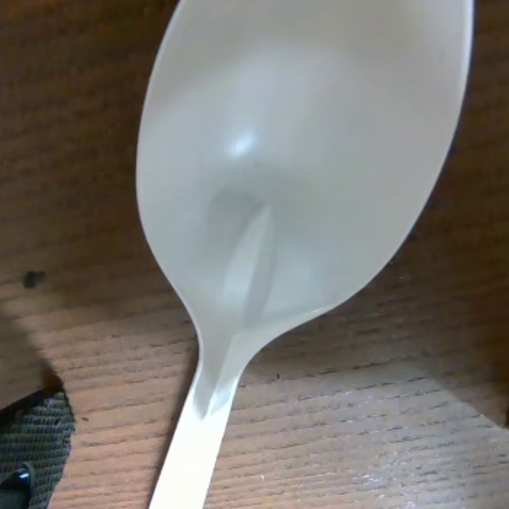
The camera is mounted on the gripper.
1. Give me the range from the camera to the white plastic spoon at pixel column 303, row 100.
About 6.6 centimeters
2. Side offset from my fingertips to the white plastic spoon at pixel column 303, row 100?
0.3 centimeters right
